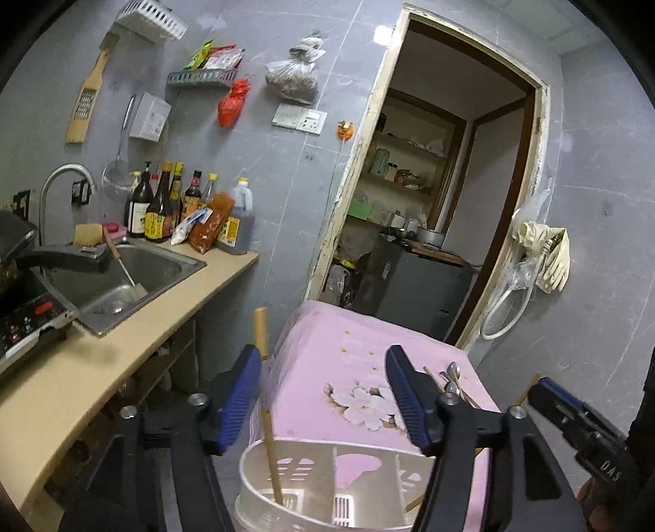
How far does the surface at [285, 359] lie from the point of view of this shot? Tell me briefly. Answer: Approximately 45.2 centimetres.
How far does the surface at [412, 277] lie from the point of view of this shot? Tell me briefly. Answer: Maybe 124.4 centimetres.
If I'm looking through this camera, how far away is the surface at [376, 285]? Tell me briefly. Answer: Estimated at 143.6 centimetres.
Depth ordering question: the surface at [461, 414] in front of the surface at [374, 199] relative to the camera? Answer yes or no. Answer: yes
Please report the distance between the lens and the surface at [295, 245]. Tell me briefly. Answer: Looks like 87.2 centimetres.
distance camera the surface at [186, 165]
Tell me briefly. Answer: Looks like 78.0 centimetres.
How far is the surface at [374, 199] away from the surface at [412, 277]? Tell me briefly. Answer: ~107.4 centimetres
